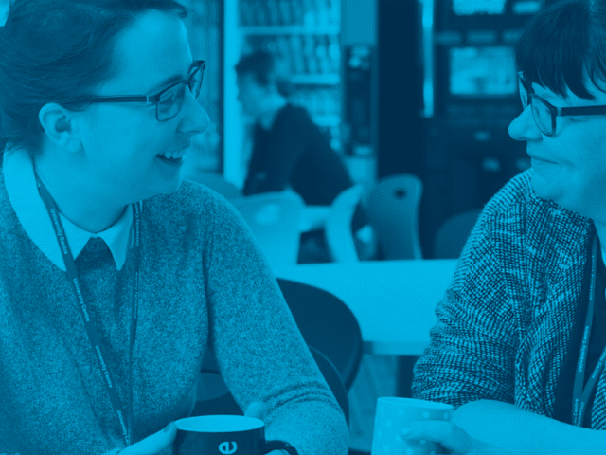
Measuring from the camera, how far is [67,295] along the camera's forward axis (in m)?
1.38

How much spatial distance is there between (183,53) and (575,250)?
0.60 m

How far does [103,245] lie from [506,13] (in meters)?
6.27

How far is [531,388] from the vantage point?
1.41 metres

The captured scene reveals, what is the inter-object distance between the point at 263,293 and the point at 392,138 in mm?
6510

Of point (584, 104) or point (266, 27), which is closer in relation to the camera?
point (584, 104)

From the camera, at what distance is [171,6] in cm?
139

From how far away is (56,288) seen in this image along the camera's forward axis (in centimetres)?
138

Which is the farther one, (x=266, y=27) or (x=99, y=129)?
(x=266, y=27)

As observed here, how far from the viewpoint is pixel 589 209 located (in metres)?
1.34

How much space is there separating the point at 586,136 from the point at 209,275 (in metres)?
0.56

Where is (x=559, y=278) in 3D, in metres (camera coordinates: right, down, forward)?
(0.36, 0.07, 1.41)

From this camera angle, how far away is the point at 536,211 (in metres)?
1.47

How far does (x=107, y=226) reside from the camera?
4.65 feet

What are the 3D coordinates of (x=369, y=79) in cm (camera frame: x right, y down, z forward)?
(51, -114, 786)

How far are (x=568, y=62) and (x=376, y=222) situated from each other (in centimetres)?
421

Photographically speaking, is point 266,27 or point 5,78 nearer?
point 5,78

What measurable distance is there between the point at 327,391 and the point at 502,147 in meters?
6.08

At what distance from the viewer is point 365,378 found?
367 centimetres

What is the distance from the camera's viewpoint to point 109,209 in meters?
1.39

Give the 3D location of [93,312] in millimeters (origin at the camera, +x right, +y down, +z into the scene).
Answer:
(-279, 113, 1399)
